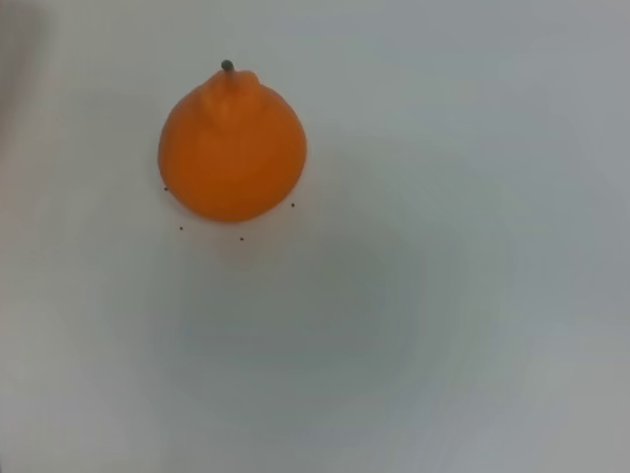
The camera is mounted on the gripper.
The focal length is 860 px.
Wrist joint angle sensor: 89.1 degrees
Is the spot at (532, 363) more in the foreground than the spot at (303, 116)? Yes or no?
Yes
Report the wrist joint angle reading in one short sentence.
The wrist joint angle is 89.1 degrees.
From this vantage point, how far off is the spot at (476, 113)?
Looks like 55.1 cm.
which one is more distant the spot at (573, 5) or the worktop located at (480, 307)
The spot at (573, 5), I'd say.
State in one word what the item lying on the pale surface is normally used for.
Eating
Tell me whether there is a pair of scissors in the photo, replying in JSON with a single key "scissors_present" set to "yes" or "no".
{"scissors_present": "no"}
From where the camera is, is the orange located at (232, 149) the more distant one compared to the spot at (137, 17)? Yes or no?
No
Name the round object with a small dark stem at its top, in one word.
Orange
